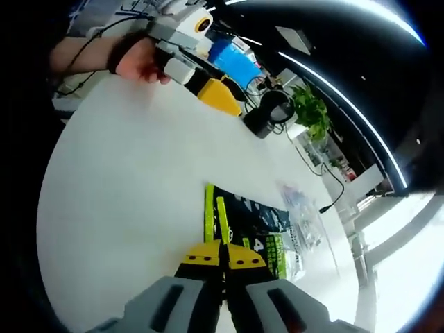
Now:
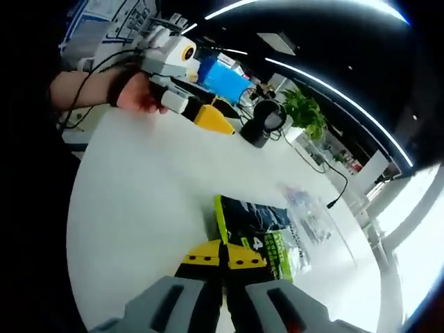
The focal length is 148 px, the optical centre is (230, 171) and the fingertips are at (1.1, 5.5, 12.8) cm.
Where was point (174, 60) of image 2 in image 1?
[186, 29]
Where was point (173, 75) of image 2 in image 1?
[182, 45]
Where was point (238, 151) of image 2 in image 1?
[240, 140]
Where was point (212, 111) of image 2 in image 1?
[220, 86]
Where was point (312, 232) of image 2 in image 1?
[303, 236]
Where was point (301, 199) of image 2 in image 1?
[297, 201]
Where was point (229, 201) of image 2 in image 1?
[225, 194]
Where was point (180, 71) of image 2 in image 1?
[190, 43]
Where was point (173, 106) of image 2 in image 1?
[176, 76]
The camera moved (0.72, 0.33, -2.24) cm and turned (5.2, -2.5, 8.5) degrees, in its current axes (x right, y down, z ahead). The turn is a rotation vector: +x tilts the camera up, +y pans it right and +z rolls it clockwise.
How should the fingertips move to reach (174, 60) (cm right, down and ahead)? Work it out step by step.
In image 1: (186, 29)
Lens distortion: too large to triangulate
Estimated depth ≈ 14.8 cm
Right of the camera ≈ -7.7 cm
Down from the camera ≈ -15.1 cm
From the fingertips = (right, down, depth) − fingertips = (-7.7, -15.1, 14.8) − (1.1, 5.5, 12.8) = (-8.8, -20.6, 2.0) cm
Is that point where the fingertips would close? no
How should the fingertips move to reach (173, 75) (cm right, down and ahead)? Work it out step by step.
In image 1: (182, 45)
Lens distortion: too large to triangulate
Estimated depth ≈ 17.6 cm
Right of the camera ≈ -8.7 cm
Down from the camera ≈ -14.6 cm
From the fingertips = (right, down, depth) − fingertips = (-8.7, -14.6, 17.6) − (1.1, 5.5, 12.8) = (-9.8, -20.1, 4.8) cm
Is that point where the fingertips would close? no
